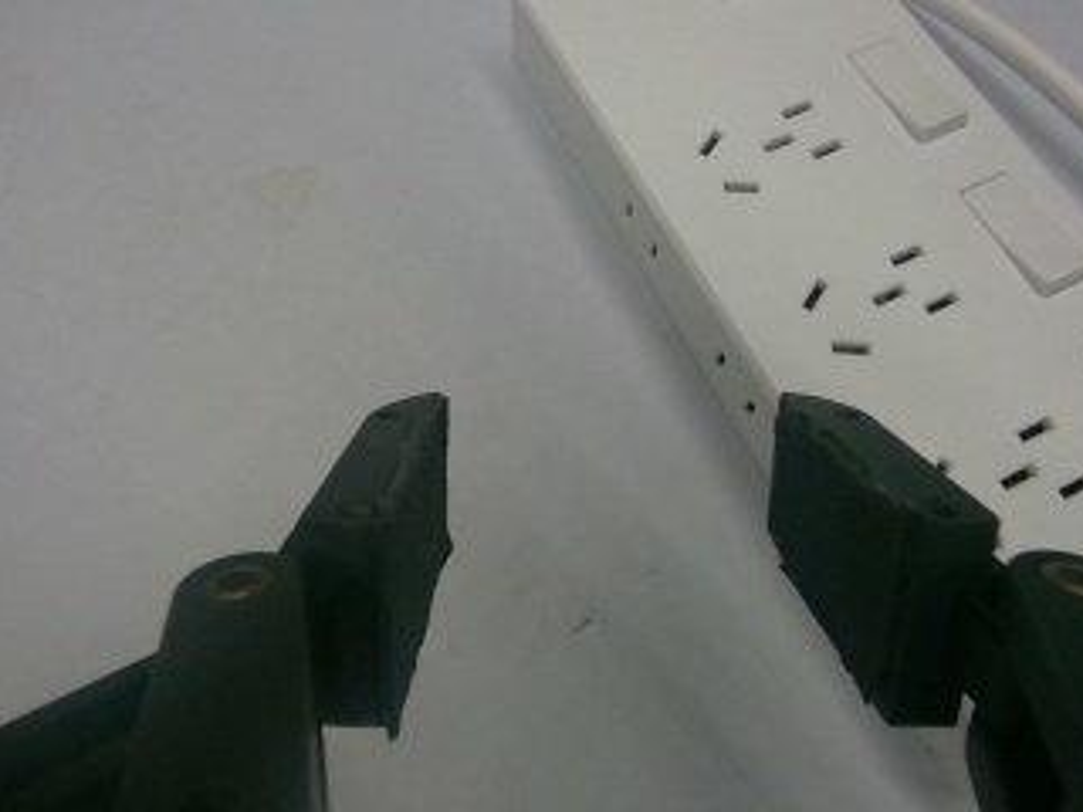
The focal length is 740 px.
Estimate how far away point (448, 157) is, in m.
0.200
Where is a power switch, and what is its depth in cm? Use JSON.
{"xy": [932, 113], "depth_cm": 16.8}
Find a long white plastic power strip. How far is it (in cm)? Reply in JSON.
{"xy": [885, 275], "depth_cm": 15.7}
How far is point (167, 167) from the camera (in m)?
0.201
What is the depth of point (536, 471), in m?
0.170
